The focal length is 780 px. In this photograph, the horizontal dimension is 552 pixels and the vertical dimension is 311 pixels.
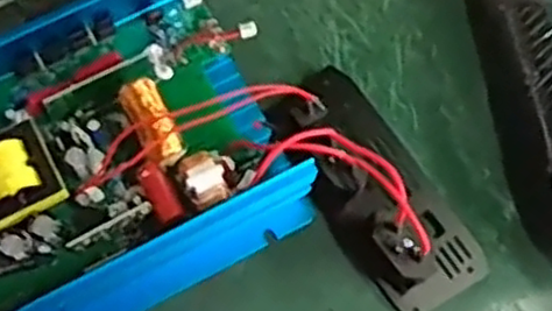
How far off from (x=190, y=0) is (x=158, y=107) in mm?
91

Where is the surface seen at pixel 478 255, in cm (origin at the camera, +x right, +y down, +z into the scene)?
(10.9, 5.5, 43.2)

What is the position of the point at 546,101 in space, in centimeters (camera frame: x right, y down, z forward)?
(14.6, -2.9, 43.6)

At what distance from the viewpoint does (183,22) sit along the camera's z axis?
44.7 cm

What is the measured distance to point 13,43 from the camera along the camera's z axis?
40.1 centimetres

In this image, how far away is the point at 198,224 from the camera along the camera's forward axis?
14.87 inches

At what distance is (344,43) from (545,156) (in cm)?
13.1

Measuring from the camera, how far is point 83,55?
432 millimetres

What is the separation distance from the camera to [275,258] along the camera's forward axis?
1.400 ft

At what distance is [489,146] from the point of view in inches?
17.94

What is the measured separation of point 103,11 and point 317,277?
189 mm

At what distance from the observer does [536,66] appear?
441 mm

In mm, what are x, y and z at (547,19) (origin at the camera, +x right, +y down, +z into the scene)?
(149, -75, 442)

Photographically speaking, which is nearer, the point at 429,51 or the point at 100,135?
the point at 100,135

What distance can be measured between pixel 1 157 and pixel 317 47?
0.642 ft

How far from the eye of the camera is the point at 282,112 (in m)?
0.450

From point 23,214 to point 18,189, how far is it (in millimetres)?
13

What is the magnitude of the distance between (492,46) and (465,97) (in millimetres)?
32

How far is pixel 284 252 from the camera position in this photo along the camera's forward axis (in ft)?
1.404
